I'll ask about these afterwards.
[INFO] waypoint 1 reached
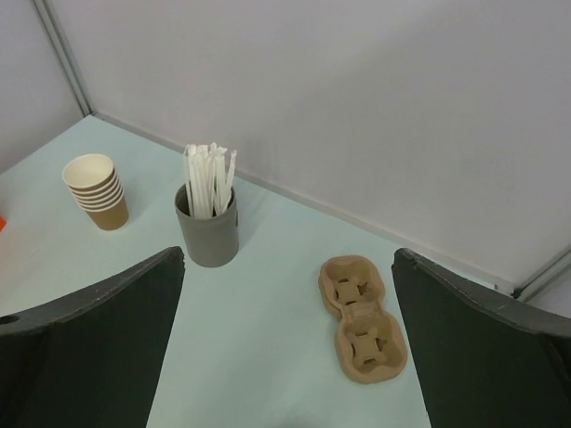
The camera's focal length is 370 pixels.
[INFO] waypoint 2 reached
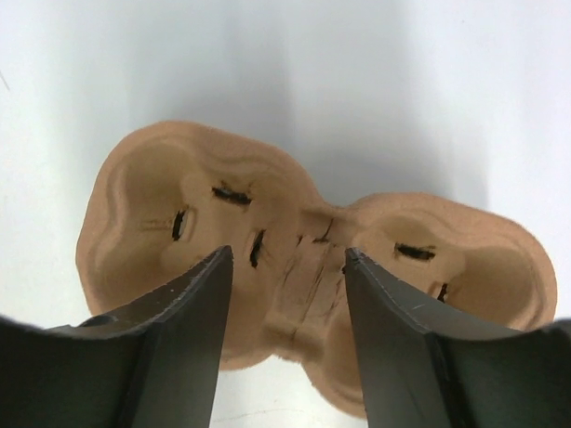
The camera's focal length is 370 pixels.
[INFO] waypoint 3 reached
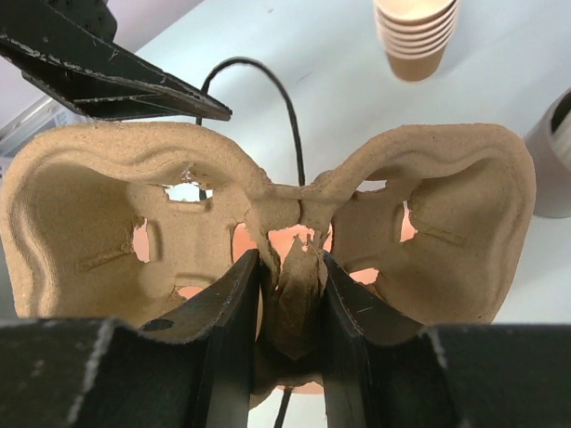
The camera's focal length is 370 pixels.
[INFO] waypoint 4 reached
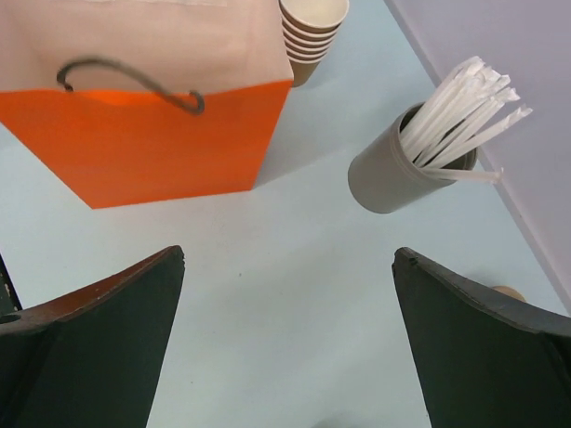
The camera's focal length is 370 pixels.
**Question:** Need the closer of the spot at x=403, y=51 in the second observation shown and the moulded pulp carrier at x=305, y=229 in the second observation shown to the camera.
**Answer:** the moulded pulp carrier at x=305, y=229 in the second observation shown

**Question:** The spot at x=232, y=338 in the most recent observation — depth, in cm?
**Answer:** around 46.9 cm

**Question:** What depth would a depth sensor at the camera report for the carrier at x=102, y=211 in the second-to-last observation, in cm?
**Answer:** around 15.5 cm

